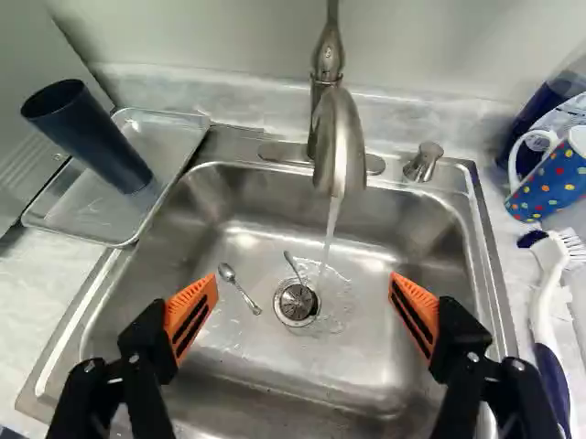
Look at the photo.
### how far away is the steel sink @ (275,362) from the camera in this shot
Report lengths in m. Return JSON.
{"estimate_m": 0.469}

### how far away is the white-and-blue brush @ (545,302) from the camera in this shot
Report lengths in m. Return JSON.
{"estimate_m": 0.310}

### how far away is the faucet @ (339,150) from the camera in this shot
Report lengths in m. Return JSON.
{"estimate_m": 0.193}

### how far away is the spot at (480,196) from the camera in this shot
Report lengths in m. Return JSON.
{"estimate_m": 0.402}

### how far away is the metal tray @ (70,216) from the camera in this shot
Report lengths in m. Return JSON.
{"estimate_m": 0.383}

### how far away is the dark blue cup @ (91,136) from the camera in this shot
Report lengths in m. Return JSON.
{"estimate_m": 0.305}

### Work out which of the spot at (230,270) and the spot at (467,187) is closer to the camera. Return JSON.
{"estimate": "spot at (467,187)"}

